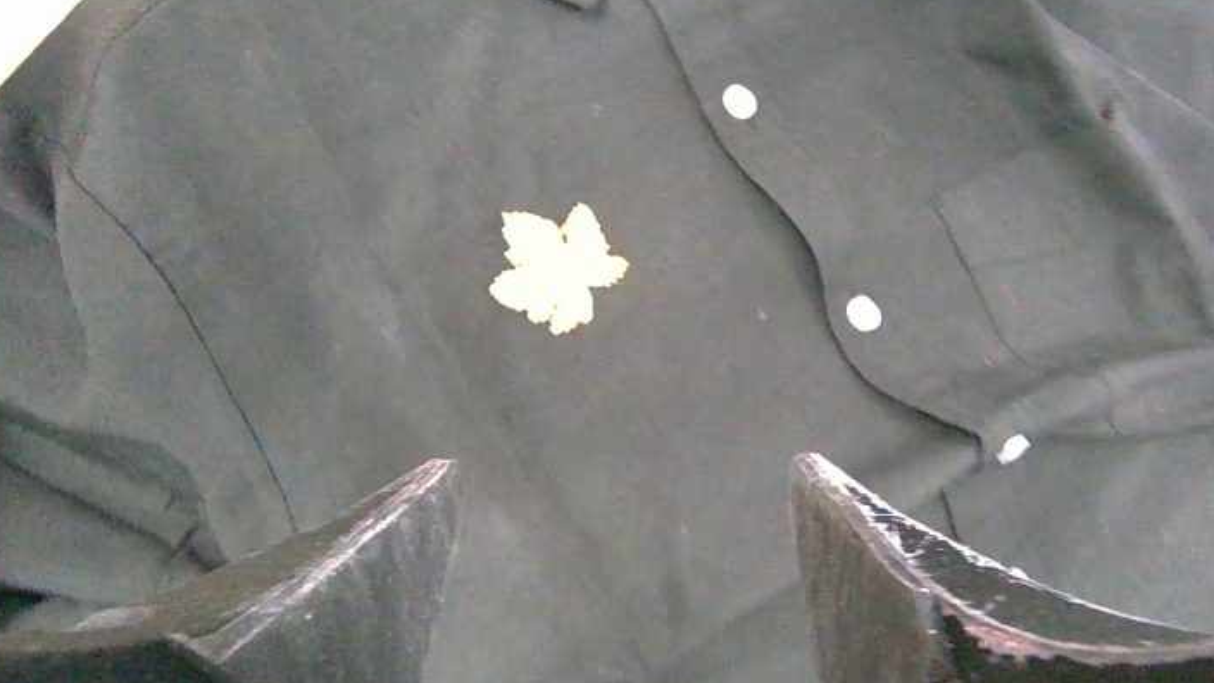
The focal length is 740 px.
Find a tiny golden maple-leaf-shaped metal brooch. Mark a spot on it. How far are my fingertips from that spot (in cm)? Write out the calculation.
Where the fingertips would meet: pixel (625, 473), depth ≈ 14.8 cm
Tiny golden maple-leaf-shaped metal brooch: pixel (564, 263), depth ≈ 24.4 cm
Forward = object depth - fingertip depth = 24.4 - 14.8 = 9.6 cm
Right of the fingertips ≈ -2.5 cm
Down from the fingertips ≈ -5.3 cm
Distance = √(forward² + right² + down²) = √(9.6² + (-2.5)² + (-5.3)²) = 11.2 cm
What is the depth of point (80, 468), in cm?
20.5
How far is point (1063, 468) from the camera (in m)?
0.280
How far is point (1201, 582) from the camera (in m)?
0.290
